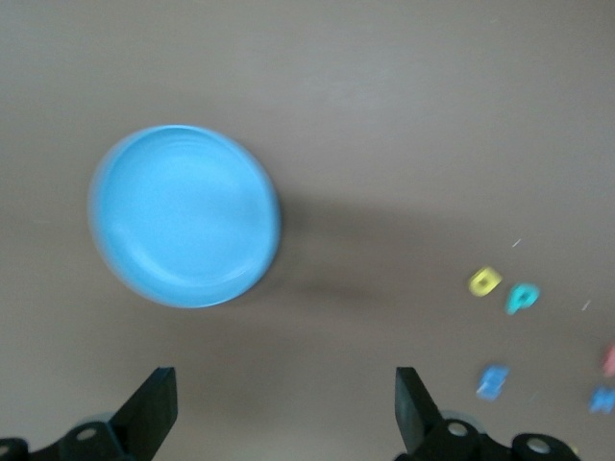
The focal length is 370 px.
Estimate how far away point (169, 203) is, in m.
0.406
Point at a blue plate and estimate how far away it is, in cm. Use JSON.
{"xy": [184, 211], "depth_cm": 40.8}
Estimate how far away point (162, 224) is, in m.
0.412
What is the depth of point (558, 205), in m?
0.391
